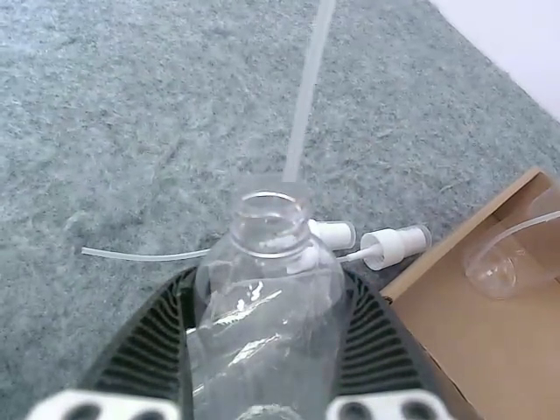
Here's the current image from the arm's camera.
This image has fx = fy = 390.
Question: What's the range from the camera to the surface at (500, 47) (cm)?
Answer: about 44.1 cm

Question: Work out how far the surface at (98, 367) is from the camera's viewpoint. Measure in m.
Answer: about 0.087 m

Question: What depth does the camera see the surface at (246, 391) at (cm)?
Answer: about 11.5 cm

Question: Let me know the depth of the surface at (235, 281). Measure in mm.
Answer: about 119 mm

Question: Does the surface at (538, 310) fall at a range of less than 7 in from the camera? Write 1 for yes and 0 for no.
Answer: 0

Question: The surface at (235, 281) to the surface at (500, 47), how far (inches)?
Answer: about 18.0 in

